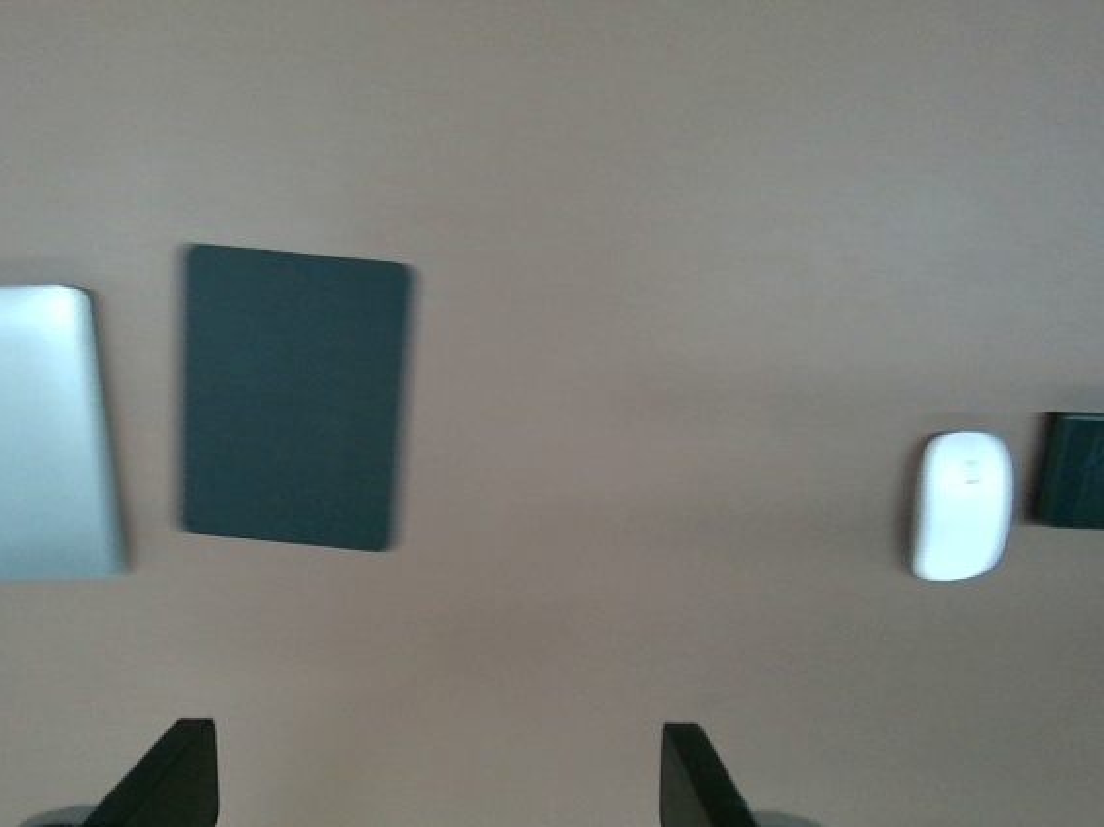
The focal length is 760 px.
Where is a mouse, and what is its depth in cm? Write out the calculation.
Position in the image: (962, 502)
Opposite edges: (958, 580), (967, 432)
Size in the image = sqrt((967 - 958)**2 + (580 - 432)**2) = 148 px
Actual size ~ 11.1 cm
Depth = focal length * actual size / size in the image = 760 * 11.1 / 148 = 57.0 cm
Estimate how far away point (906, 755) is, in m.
0.608
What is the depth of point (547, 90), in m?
0.497
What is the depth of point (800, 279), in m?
0.525
